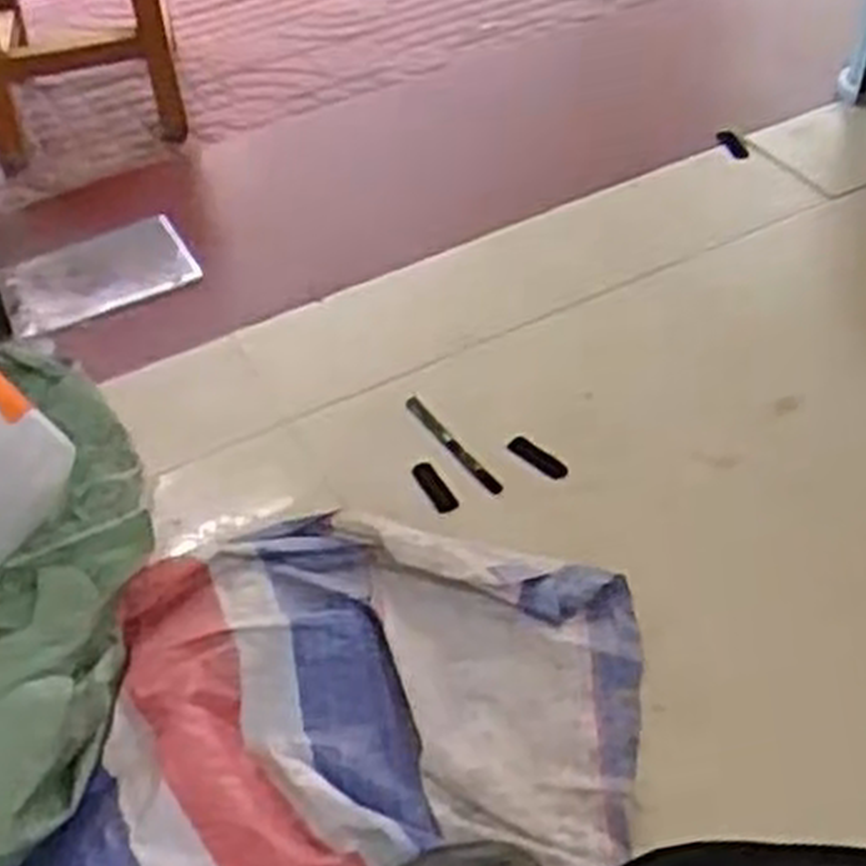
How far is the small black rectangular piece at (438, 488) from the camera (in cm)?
97.2
